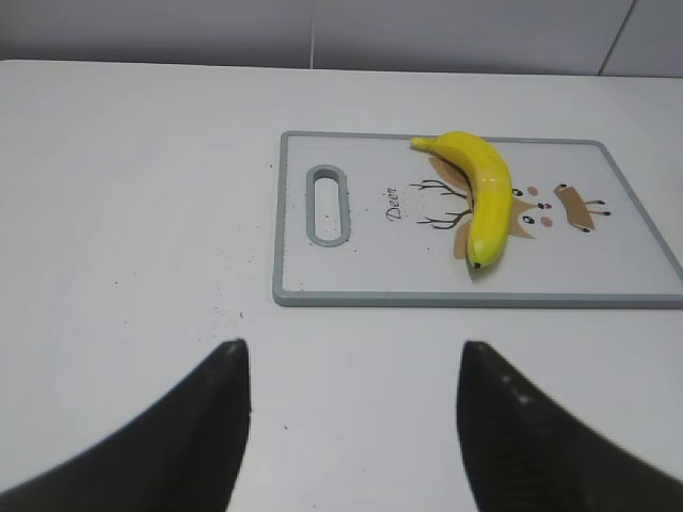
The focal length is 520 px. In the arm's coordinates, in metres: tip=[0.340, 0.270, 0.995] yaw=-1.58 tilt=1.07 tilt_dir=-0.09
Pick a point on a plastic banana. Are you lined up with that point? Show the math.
Plastic banana: at (465, 149)
Going straight down, the gripper lands: below the picture
Offset right in the picture ≈ 0.146 m
Offset up in the picture ≈ 0.352 m
Picture right, in the arm's axes = (cos(yaw), sin(yaw)) = (cos(-1.58), sin(-1.58)) = (-0.009, -1.000)
Picture up, in the arm's axes = (-sin(yaw), cos(yaw)) = (1.000, -0.009)
Move = offset right * picture right + offset up * picture up = 0.146 * (-0.009, -1.000) + 0.352 * (1.000, -0.009) = (0.351, -0.149) m
Target = tip + move = (0.340, 0.270) + (0.351, -0.149) = (0.691, 0.121) m
Distance to move = sqrt(0.351^2 + (-0.149)^2) = 0.381 m
Lined up (within 0.02 m)? 0.381 >= 0.02, so no
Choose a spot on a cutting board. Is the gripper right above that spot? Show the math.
Cutting board: at (376, 212)
Going straight down, the gripper lands: below the picture
Offset right in the picture ≈ 0.061 m
Offset up in the picture ≈ 0.287 m
Picture right, in the arm's axes = (cos(yaw), sin(yaw)) = (cos(-1.58), sin(-1.58)) = (-0.009, -1.000)
Picture up, in the arm's axes = (-sin(yaw), cos(yaw)) = (1.000, -0.009)
Move = offset right * picture right + offset up * picture up = 0.061 * (-0.009, -1.000) + 0.287 * (1.000, -0.009) = (0.286, -0.064) m
Target = tip + move = (0.340, 0.270) + (0.286, -0.064) = (0.626, 0.206) m
Distance to move = sqrt(0.286^2 + (-0.064)^2) = 0.293 m
Lined up (within 0.02 m)? 0.293 >= 0.02, so no
